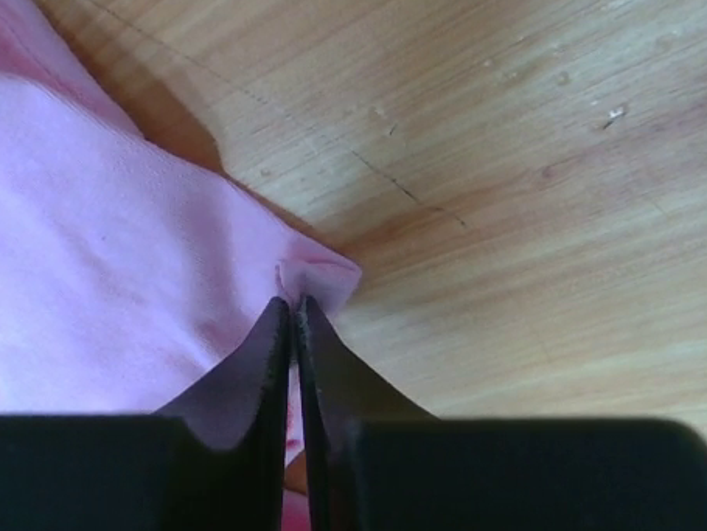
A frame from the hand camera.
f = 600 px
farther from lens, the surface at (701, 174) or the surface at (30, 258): the surface at (30, 258)
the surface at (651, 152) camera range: 0.12 meters
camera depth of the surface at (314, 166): 0.13 meters
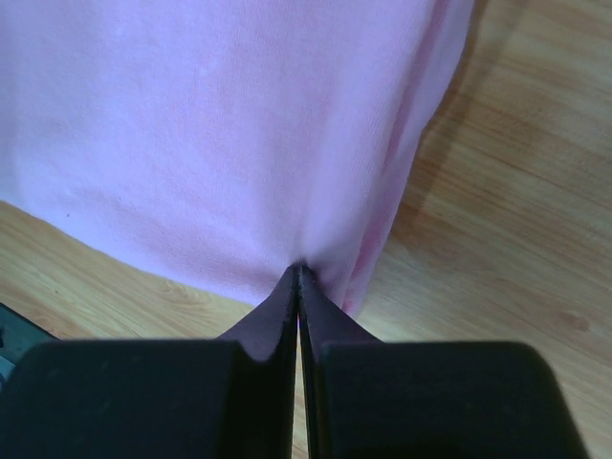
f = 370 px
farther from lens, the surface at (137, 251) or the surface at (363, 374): the surface at (137, 251)
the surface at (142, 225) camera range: 0.16 meters
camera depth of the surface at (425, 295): 0.13 meters
